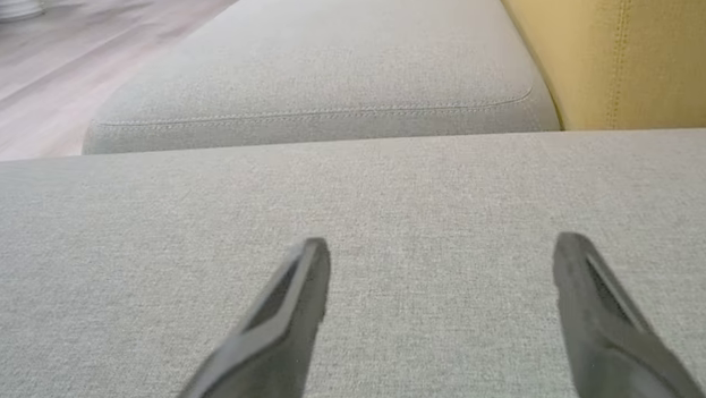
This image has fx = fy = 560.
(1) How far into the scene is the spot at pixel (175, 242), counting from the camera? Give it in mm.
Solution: 324 mm
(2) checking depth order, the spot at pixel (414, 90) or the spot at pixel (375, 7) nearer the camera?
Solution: the spot at pixel (414, 90)
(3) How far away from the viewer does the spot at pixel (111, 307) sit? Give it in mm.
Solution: 280 mm
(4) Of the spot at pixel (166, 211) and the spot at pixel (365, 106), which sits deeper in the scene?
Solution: the spot at pixel (365, 106)
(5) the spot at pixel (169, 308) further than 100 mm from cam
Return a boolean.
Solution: true
